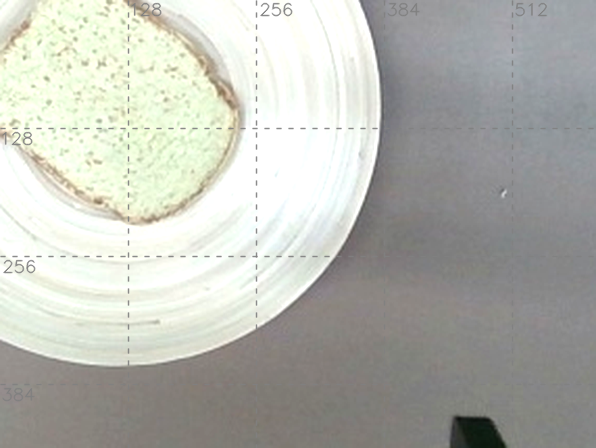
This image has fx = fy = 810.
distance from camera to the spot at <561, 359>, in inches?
That's 23.2 inches.
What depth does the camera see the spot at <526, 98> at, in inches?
21.3 inches, roughly.
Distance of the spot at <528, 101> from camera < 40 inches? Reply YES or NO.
YES
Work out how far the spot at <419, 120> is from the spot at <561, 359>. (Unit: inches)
Around 8.0 inches, point to point.
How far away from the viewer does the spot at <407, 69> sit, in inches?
It's about 20.6 inches away.
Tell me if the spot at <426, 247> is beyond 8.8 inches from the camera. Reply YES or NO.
YES
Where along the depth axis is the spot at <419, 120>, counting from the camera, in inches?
Roughly 20.9 inches.
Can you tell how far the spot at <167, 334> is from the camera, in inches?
About 20.3 inches from the camera.
